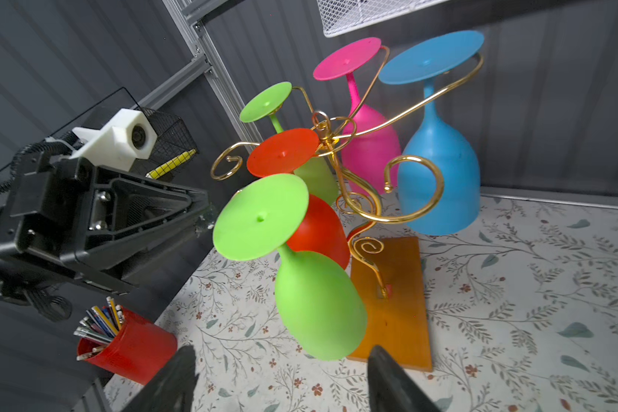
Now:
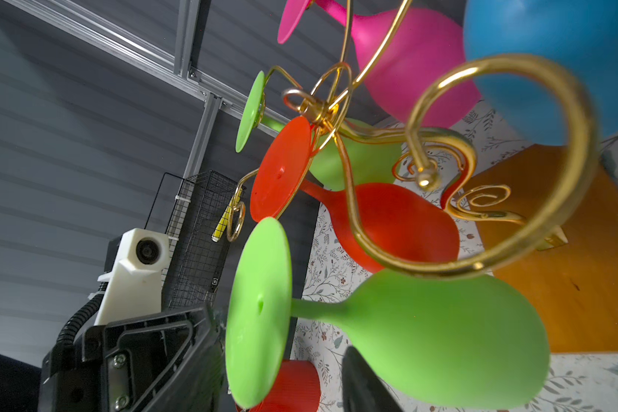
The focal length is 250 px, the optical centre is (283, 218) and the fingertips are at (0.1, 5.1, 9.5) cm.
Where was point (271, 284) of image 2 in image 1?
[283, 209]
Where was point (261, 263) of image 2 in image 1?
[273, 197]
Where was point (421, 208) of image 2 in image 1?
[340, 230]
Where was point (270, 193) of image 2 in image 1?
[268, 163]
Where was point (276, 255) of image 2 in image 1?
[294, 197]
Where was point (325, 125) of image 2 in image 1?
[327, 145]
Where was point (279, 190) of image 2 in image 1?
[277, 164]
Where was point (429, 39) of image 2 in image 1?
[385, 141]
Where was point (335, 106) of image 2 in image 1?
[336, 139]
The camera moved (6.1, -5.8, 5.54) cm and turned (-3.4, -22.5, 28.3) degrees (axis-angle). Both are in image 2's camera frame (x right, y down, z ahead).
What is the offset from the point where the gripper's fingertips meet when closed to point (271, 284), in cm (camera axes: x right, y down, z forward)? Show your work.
Match in image 1: (283, 209)
Lens distortion: small
Without the rotation = (283, 209) rotated by (3.4, 22.5, -28.3) degrees = (374, 169)
Parallax in y = 169 − 284 = -115 px
Pixels from centre = 169 − 218 = -49 px
Depth = (focal length × move down − pixels from centre × move ahead) / parallax = (250 × (-5.8) − (-49) × 5.54) / (-115) = (-1450 − (-271.46)) / (-115) = -1178.54 / (-115) = 10.2 cm
Right of the camera = (x − centre x) × depth / focal length = (271 − 283) × 10.2 / 250 = -0.5 cm
Down from the camera = (y − centre y) × depth / focal length = (284 − 218) × 10.2 / 250 = 2.7 cm
From the fingertips = (right, down, depth) − fingertips = (-0.5, 2.7, 10.2) − (0.1, 5.1, 9.5) = (-0.6, -2.4, 0.7) cm
Between the fingers? no
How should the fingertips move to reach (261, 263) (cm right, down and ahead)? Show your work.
Match in image 1: (273, 197)
Lens distortion: small
Without the rotation = (273, 197) rotated by (3.4, 22.5, -28.3) degrees = (357, 164)
Parallax in y = 164 − 263 = -99 px
Pixels from centre = 164 − 218 = -54 px
Depth = (focal length × move down − pixels from centre × move ahead) / parallax = (250 × (-5.8) − (-54) × 5.54) / (-99) = (-1450 − (-299.16)) / (-99) = -1150.84 / (-99) = 11.6 cm
Right of the camera ≈ -1.0 cm
Down from the camera ≈ 1.9 cm
From the fingertips = (right, down, depth) − fingertips = (-1.0, 1.9, 11.6) − (0.1, 5.1, 9.5) = (-1.1, -3.2, 2.1) cm
Between the fingers? no
